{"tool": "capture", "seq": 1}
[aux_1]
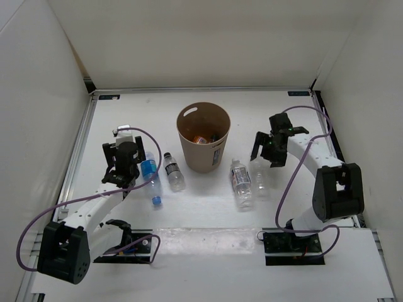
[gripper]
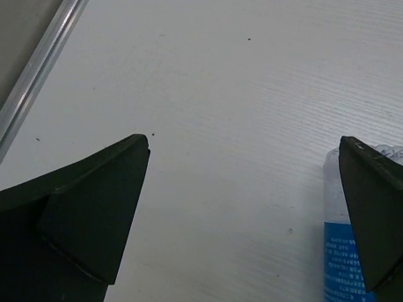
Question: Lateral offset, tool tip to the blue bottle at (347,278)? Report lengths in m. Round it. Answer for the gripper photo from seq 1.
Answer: right 0.06 m

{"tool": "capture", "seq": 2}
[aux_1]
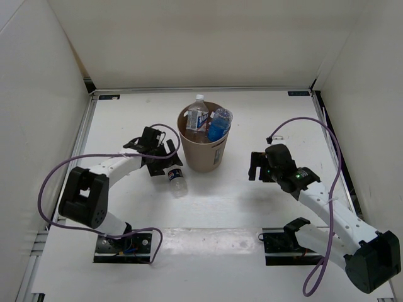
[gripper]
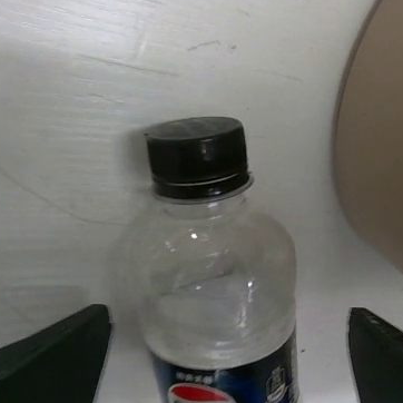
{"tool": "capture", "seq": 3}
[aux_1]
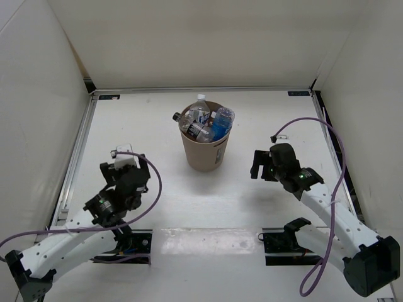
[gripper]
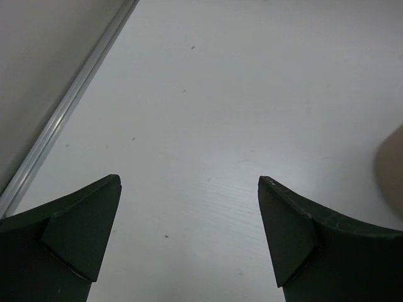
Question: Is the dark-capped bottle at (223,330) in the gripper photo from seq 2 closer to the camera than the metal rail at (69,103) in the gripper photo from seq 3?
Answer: yep

